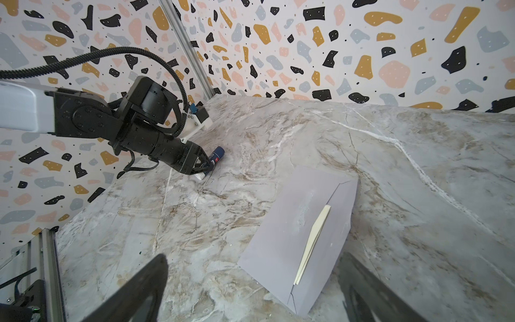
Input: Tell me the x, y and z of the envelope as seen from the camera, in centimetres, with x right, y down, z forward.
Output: (4.2, 12.3, 30.6)
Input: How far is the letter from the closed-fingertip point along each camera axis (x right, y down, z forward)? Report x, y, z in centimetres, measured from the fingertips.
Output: (9.5, 7.1, 19.1)
